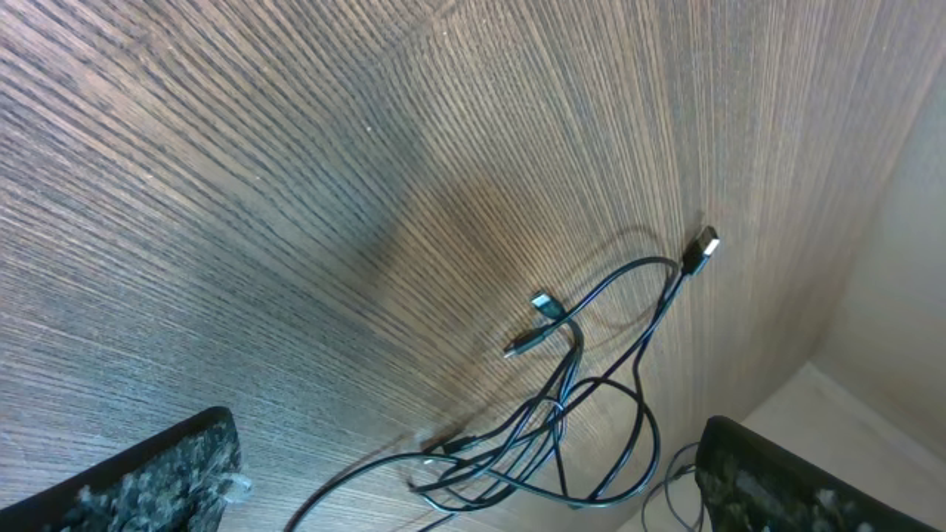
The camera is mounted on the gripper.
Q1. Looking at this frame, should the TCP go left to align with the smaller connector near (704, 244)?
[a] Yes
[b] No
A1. [b] No

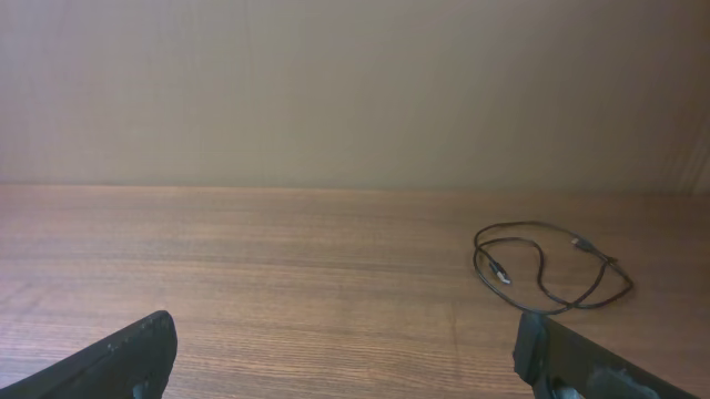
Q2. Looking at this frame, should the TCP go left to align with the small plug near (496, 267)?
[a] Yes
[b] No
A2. [b] No

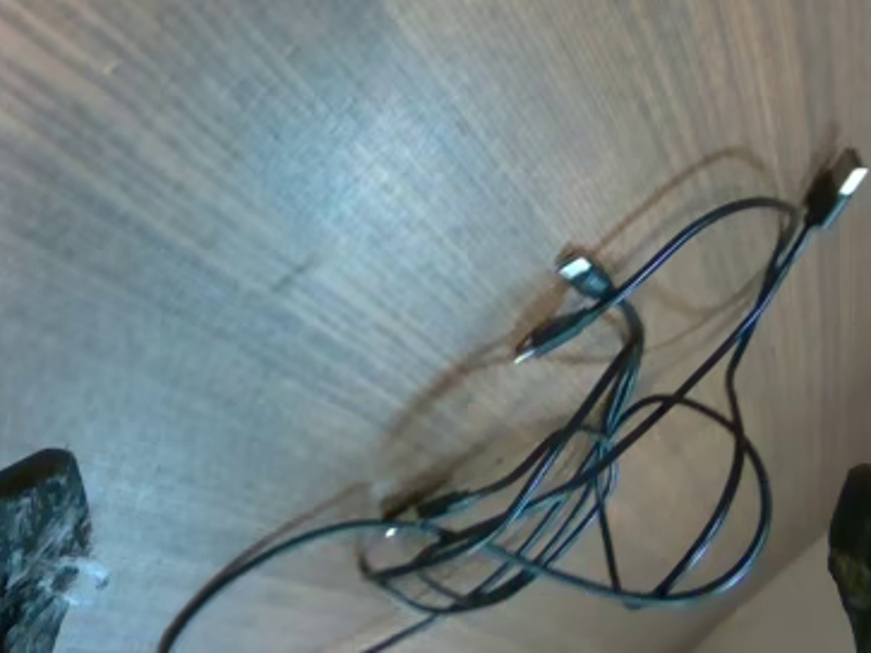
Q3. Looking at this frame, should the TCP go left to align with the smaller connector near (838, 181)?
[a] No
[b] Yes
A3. [a] No

